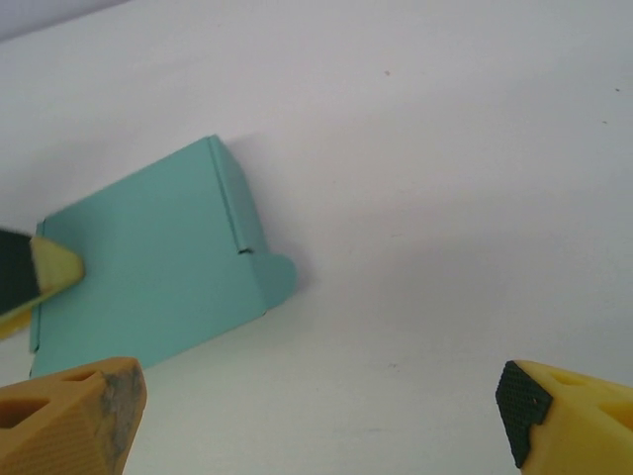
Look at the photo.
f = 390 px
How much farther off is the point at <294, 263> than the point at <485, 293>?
1.4 inches

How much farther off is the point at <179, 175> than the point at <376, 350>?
1.8 inches

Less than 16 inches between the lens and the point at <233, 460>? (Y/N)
Y

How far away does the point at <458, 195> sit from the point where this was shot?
9.8 inches

